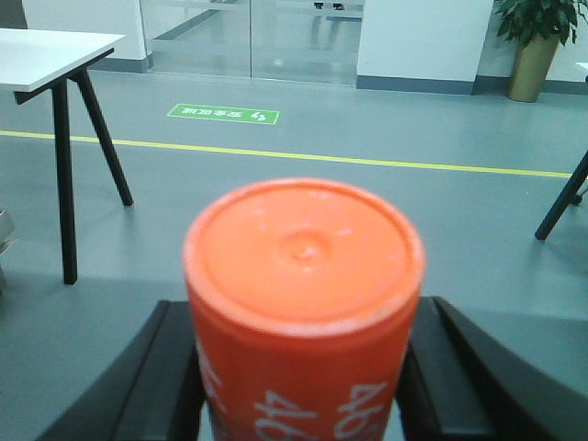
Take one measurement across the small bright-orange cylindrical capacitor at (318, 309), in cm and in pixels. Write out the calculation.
Real size ~ 3.9 cm
Edges: (191, 309), (415, 309)
Apparent size = 415 - 191 = 224 px
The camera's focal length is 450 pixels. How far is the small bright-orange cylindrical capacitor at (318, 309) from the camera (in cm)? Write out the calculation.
Depth = focal length * real size / apparent size = 450 * 3.9 / 224 = 7.8 cm
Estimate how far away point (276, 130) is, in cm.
305.3
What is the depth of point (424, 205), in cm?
223.4
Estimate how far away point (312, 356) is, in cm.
7.3
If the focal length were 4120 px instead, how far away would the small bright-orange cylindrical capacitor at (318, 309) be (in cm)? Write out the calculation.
Depth = focal length * real size / apparent size = 4120 * 3.9 / 224 = 71.7 cm
